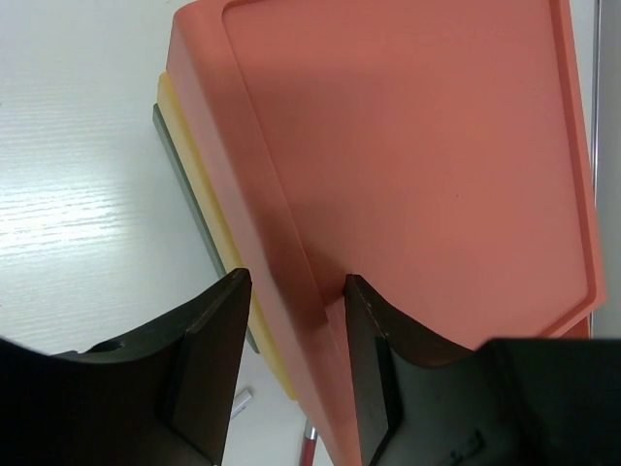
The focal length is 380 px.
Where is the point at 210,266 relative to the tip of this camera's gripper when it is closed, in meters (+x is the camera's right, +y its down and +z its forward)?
(-0.085, 0.010, 0.196)

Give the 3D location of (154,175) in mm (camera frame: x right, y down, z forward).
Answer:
(-130, -51, 318)

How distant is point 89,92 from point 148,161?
0.07 meters

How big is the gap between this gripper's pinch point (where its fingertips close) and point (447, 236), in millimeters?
72

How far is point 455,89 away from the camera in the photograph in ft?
0.53

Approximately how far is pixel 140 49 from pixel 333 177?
9.85 inches

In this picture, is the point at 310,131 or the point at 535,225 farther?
the point at 535,225

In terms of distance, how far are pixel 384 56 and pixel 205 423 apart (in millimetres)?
136

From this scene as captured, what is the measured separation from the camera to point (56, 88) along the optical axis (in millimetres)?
282

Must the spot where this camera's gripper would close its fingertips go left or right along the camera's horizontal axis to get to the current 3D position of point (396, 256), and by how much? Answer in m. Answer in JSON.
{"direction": "right", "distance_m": 0.042}

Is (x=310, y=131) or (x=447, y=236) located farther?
(x=447, y=236)

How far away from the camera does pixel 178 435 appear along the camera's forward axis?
0.248ft

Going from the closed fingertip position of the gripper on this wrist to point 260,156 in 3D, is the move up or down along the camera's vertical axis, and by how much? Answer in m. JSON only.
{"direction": "up", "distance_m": 0.044}

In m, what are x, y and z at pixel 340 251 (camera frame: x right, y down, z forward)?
(0.011, 0.006, 0.148)

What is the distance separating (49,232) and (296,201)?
0.25 m

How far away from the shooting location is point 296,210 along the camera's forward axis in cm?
13.9

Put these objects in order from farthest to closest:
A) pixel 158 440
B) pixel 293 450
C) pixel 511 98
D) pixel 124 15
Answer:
1. pixel 293 450
2. pixel 124 15
3. pixel 511 98
4. pixel 158 440

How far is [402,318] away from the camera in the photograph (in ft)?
0.31

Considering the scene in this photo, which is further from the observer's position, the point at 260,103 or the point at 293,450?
the point at 293,450

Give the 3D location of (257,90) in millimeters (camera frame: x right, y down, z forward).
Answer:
(-18, -49, 128)

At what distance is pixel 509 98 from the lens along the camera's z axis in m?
0.17

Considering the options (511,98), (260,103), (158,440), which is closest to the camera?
(158,440)

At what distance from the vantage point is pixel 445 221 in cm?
16.8

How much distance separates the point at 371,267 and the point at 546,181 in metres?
0.11

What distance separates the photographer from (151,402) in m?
0.06

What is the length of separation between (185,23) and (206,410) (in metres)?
0.11

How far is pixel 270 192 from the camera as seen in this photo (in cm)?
13.2
